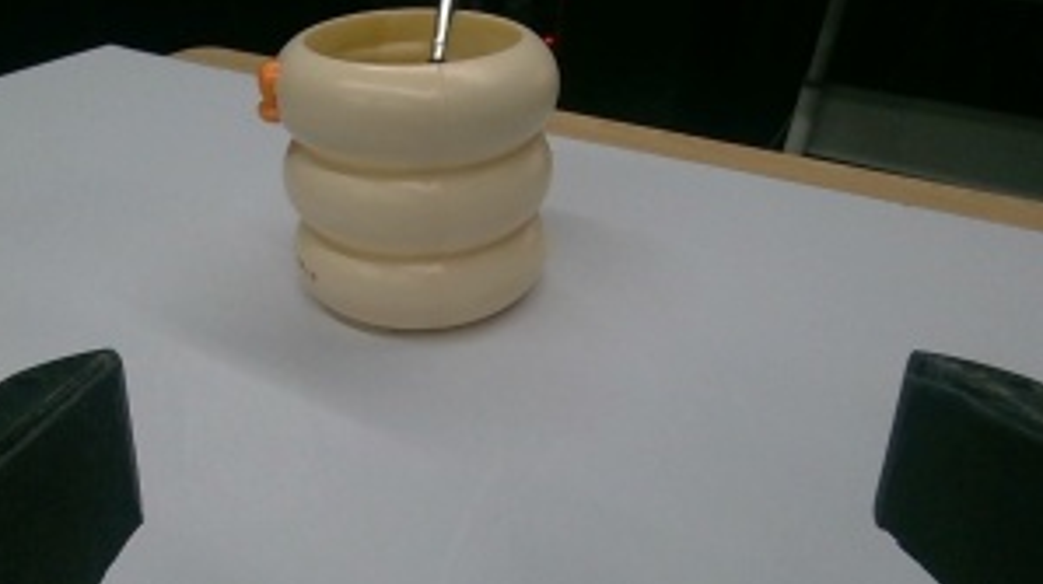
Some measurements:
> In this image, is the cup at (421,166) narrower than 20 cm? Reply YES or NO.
YES.
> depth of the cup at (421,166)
Its depth is about 9.8 in.
